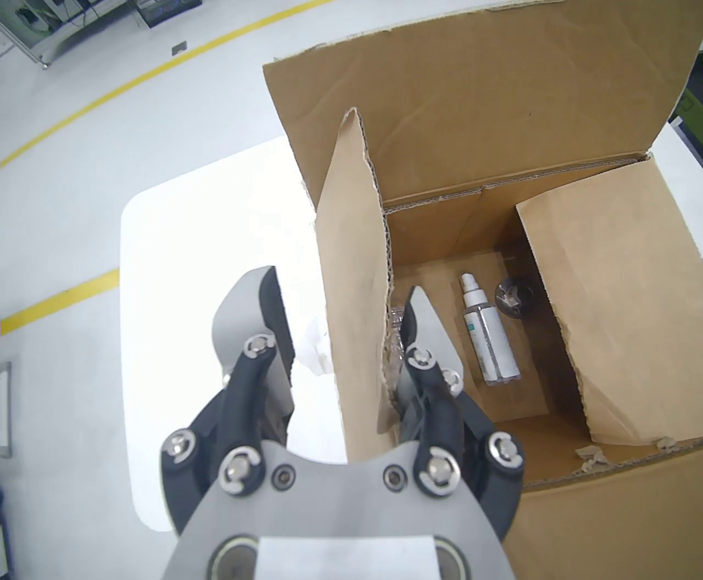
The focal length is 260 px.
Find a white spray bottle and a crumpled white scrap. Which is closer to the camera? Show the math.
White spray bottle: at (489, 335), depth ≈ 30.5 cm
Crumpled white scrap: at (316, 349), depth ≈ 36.4 cm
Depths: 30.5 < 36.4
Closer to the camera: white spray bottle
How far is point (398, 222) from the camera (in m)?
0.25
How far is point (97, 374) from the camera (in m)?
1.09
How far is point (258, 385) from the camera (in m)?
0.08
